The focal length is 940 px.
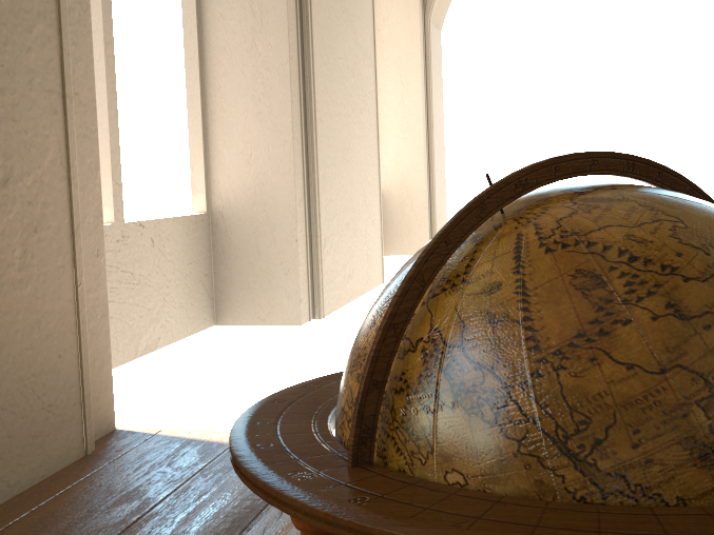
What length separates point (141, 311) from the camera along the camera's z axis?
7779mm

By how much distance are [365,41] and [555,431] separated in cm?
1092

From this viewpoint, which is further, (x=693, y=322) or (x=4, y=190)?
(x=4, y=190)

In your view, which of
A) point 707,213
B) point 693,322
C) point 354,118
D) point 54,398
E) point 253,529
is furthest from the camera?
point 354,118

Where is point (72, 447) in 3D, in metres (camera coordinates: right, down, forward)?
(-1.49, 0.94, 4.80)

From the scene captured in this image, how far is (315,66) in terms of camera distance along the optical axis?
31.1 ft

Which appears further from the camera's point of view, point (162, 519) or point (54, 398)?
point (54, 398)

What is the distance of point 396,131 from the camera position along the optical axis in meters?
16.7

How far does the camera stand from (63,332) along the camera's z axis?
4733 mm

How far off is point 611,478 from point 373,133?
11.1 metres

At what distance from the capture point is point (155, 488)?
4.36 metres

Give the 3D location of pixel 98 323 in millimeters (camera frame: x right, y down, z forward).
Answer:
(-1477, 323, 5264)

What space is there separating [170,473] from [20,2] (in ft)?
7.90

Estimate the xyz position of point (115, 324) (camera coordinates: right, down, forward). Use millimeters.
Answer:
(-1919, 458, 7325)

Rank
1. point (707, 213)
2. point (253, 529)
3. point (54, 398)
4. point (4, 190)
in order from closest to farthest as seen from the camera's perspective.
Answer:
point (707, 213) → point (253, 529) → point (4, 190) → point (54, 398)

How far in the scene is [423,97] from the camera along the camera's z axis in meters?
16.6

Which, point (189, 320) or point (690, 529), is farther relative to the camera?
point (189, 320)

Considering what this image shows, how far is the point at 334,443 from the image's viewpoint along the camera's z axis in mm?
1532

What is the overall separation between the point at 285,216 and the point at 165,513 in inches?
209

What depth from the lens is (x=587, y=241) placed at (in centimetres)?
140

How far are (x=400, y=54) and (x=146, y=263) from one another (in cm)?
979

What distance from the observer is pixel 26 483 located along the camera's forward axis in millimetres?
4395

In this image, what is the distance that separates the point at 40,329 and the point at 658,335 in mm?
3793
